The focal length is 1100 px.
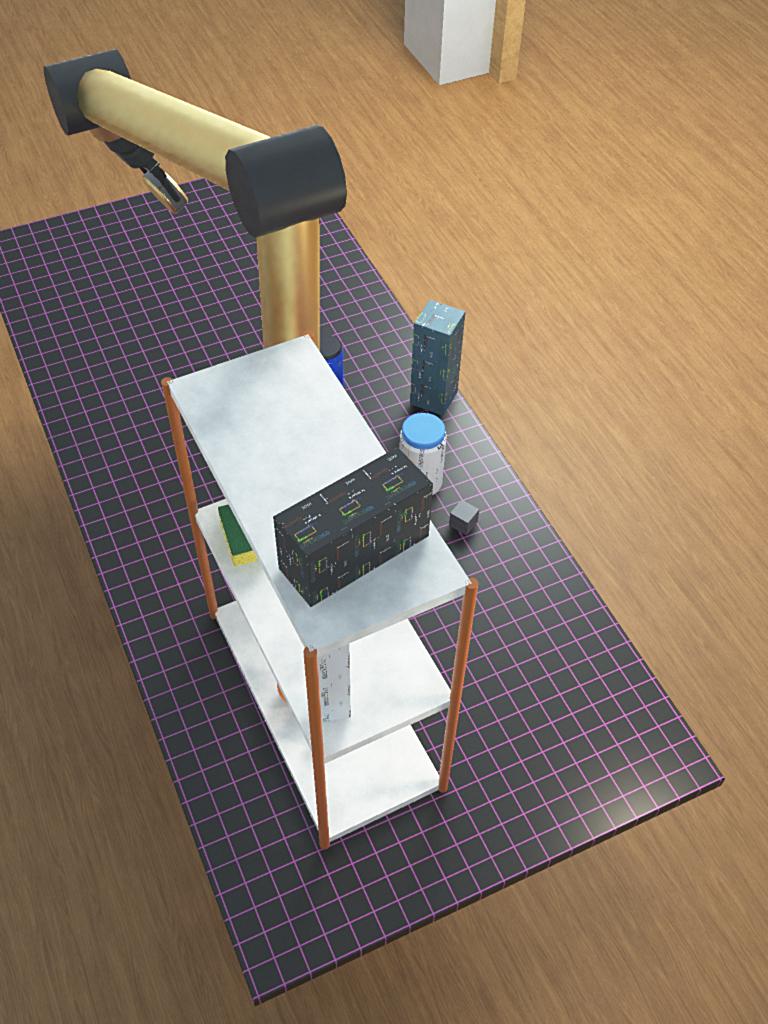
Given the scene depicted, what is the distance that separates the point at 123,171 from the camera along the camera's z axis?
11.764 ft

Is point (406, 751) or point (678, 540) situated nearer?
point (406, 751)

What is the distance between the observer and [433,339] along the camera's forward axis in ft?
6.42

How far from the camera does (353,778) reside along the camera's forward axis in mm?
1636

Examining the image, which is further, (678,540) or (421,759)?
(678,540)

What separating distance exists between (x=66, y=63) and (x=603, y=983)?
1.86 meters

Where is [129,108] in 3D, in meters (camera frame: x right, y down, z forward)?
(-0.357, -0.565, 1.544)

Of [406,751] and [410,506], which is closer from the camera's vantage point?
[410,506]

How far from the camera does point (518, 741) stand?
169.5 centimetres

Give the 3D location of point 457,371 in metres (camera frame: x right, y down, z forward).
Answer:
(0.139, -0.265, 2.076)

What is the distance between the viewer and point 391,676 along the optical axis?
1437 mm

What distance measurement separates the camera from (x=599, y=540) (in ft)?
8.92

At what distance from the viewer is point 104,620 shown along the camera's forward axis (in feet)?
8.39

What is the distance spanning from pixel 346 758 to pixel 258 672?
0.665 ft

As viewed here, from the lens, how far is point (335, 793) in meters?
1.62

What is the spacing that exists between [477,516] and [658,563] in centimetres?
91.1

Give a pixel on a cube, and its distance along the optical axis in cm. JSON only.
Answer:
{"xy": [464, 517], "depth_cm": 190.8}

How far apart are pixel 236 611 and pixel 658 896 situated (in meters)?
1.06
